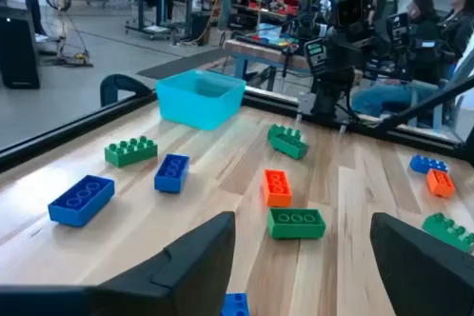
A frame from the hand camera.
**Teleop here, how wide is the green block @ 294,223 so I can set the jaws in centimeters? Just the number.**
3.6

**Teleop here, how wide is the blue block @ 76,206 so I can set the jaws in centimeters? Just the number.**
4.0

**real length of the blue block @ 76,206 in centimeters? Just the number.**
6.7

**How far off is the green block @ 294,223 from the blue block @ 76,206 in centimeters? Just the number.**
22.9

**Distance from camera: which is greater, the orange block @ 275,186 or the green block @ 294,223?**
orange block

